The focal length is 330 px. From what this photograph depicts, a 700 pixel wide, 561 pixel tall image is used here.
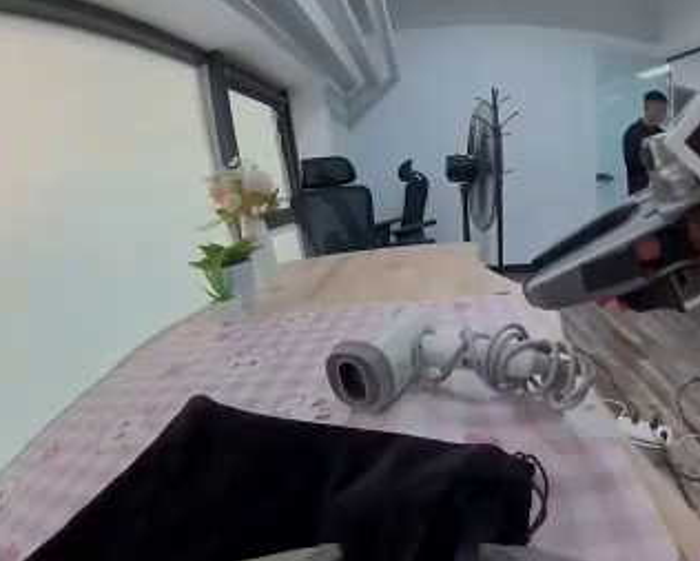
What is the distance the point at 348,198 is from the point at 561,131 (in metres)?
2.532

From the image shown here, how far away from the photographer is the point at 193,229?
1.540 m

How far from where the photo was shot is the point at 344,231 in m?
2.087

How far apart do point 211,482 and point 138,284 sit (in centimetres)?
113.0

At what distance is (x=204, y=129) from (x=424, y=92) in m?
2.409

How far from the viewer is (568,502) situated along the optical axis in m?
0.151

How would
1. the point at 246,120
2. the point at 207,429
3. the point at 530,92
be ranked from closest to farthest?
the point at 207,429, the point at 246,120, the point at 530,92

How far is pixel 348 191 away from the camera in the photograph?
211.2 centimetres

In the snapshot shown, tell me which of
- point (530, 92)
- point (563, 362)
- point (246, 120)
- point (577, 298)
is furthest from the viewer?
point (530, 92)

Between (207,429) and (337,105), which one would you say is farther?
(337,105)

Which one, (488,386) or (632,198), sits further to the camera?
(488,386)

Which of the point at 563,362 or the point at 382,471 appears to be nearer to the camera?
the point at 382,471

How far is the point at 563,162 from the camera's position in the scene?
3094mm

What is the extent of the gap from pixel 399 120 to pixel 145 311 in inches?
119.62

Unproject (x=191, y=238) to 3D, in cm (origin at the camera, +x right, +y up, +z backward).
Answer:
(-69.8, 20.7, -151.5)

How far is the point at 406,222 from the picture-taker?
10.474ft

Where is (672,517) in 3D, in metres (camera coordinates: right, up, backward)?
(0.201, -0.136, -0.112)

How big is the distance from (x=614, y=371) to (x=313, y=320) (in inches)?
67.67

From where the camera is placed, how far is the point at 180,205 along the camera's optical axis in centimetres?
147.4

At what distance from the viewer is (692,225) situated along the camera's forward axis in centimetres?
12.8

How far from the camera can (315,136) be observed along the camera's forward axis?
8.570 feet

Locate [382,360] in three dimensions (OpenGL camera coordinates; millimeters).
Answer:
(27, -67, -281)

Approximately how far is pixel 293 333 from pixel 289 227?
2.019 metres
